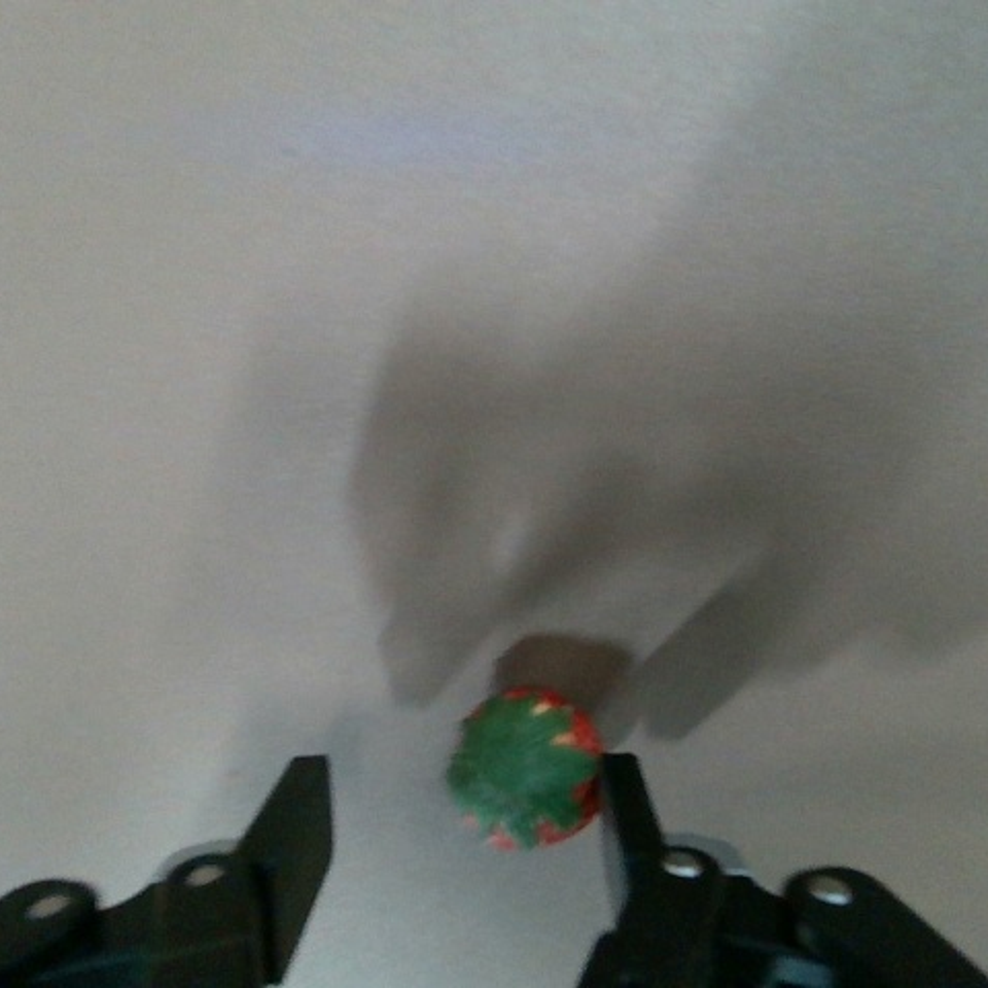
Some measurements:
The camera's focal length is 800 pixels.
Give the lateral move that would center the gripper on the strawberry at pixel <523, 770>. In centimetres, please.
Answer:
Right by 1.2 cm.
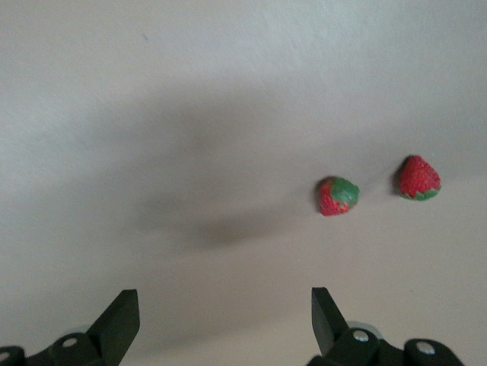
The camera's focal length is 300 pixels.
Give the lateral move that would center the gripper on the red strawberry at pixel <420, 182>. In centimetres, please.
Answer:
Right by 15.4 cm.
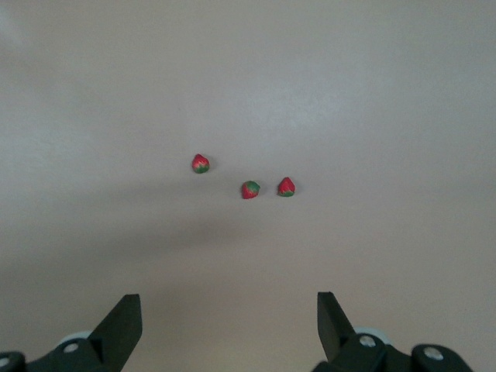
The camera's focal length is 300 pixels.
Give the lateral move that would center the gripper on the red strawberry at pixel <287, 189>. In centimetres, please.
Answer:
Right by 8.4 cm.
